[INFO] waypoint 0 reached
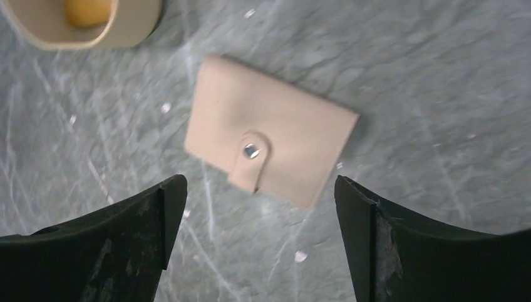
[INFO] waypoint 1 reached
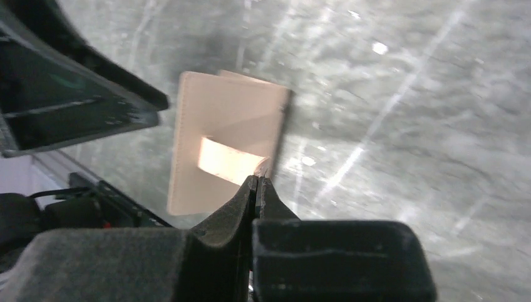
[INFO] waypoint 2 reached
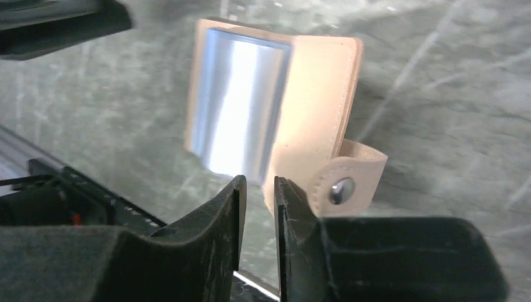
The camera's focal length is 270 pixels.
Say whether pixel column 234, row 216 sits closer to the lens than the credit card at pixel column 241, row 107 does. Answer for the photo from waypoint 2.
yes
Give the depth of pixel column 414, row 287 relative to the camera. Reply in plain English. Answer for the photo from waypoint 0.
Seen from the camera, pixel column 414, row 287 lies at a depth of 6.9 centimetres.
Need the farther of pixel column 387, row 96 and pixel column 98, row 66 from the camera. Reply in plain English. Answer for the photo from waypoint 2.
As for pixel column 387, row 96 and pixel column 98, row 66, the farther away is pixel column 98, row 66.
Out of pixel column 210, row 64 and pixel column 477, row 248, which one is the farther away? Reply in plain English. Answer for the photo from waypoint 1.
In terms of distance to the camera, between pixel column 210, row 64 and pixel column 477, row 248 the larger belongs to pixel column 210, row 64.
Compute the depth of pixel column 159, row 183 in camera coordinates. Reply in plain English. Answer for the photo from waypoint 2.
Pixel column 159, row 183 lies at roughly 26.8 centimetres from the camera.
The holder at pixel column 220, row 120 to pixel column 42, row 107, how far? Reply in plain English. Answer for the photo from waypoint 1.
The Euclidean distance from the holder at pixel column 220, row 120 to pixel column 42, row 107 measures 10.7 centimetres.
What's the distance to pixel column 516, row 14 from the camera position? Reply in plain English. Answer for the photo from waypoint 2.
Along the camera's viewing axis, pixel column 516, row 14 is 11.9 centimetres out.
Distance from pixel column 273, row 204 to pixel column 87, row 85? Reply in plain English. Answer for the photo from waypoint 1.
Pixel column 87, row 85 and pixel column 273, row 204 are 14.7 centimetres apart.
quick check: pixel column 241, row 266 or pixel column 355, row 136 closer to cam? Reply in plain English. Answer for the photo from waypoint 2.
In the depth comparison of pixel column 241, row 266 and pixel column 355, row 136, the closer one is pixel column 355, row 136.
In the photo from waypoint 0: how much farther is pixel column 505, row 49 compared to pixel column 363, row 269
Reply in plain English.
Depth-wise, pixel column 505, row 49 exceeds pixel column 363, row 269 by 3.4 centimetres.
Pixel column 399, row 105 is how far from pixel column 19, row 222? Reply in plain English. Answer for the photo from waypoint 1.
Taking depth into account, pixel column 19, row 222 and pixel column 399, row 105 are 41.7 centimetres apart.
